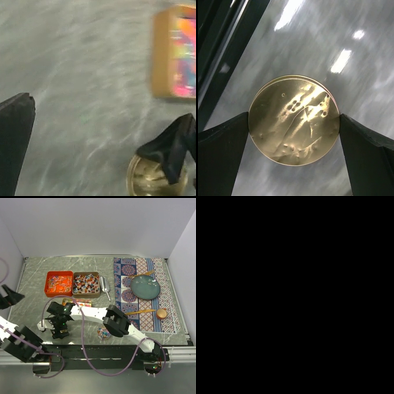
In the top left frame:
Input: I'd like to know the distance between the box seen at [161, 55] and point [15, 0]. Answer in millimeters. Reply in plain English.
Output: As the crow flies, the box seen at [161, 55] to point [15, 0] is 183 millimeters.
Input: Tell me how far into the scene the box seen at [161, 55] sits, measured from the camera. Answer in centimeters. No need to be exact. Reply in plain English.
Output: From where the picture was taken, the box seen at [161, 55] is about 42 centimeters away.
